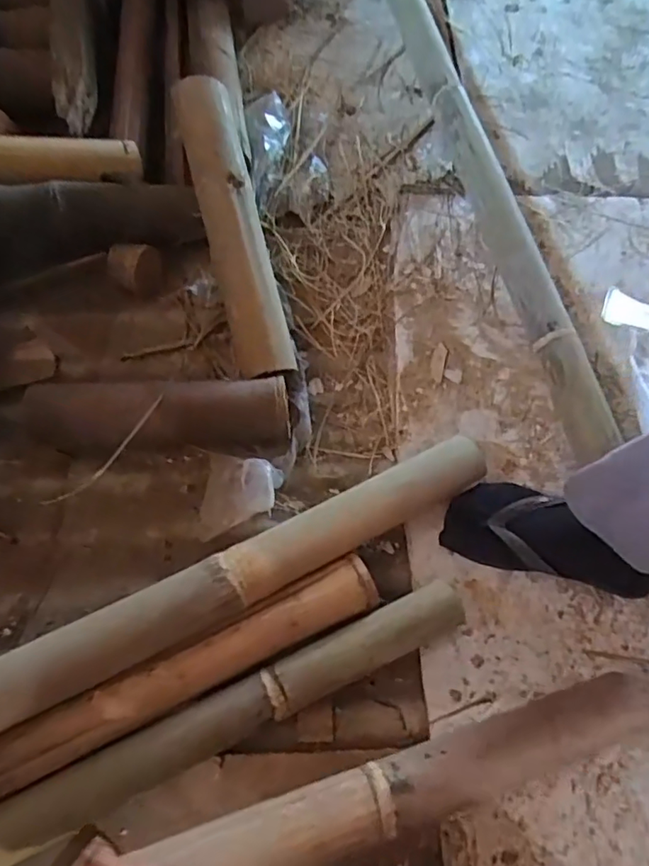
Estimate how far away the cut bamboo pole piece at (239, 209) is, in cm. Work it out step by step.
Endpoints: (192, 75), (270, 374)
Actual size ≈ 40.0 cm
Size in pixels = √((270 − 192)² + (374 − 75)²) = 309 px
Focal length ≈ 540 px
Distance from the camera = focal length × actual size / size in pixels = 540 × 40.0 / 309 = 69.9 cm
